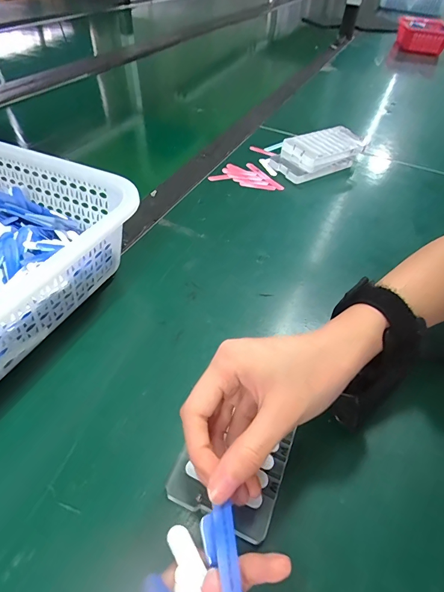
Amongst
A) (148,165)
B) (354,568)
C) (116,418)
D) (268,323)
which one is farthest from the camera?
(148,165)

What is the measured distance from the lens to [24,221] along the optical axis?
34.3cm

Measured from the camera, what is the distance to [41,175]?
1.165 feet

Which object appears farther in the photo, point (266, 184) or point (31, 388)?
point (266, 184)

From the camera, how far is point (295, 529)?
20.7 cm

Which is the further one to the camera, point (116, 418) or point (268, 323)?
point (268, 323)

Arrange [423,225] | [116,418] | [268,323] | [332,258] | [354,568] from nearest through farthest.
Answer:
[354,568], [116,418], [268,323], [332,258], [423,225]

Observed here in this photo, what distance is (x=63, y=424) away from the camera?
245 mm

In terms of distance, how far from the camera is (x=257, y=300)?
1.121 ft

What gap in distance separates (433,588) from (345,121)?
967 mm

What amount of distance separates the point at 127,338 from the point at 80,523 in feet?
0.445

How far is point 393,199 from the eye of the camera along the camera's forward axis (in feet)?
1.599

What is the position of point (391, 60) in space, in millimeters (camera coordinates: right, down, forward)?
(497, -691, 1001)

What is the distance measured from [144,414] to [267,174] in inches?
15.34

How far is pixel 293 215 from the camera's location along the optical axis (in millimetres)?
442

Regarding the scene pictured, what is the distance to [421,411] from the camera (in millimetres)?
266

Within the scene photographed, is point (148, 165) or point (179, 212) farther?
point (148, 165)

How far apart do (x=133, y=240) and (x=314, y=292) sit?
21.1 centimetres

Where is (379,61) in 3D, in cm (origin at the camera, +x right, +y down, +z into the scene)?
(43.3, -64.6, 93.9)

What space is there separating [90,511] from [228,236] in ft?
0.973

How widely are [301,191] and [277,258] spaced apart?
156 millimetres

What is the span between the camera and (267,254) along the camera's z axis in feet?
1.274

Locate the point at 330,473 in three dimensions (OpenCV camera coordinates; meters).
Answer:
(0.074, 0.120, 0.231)
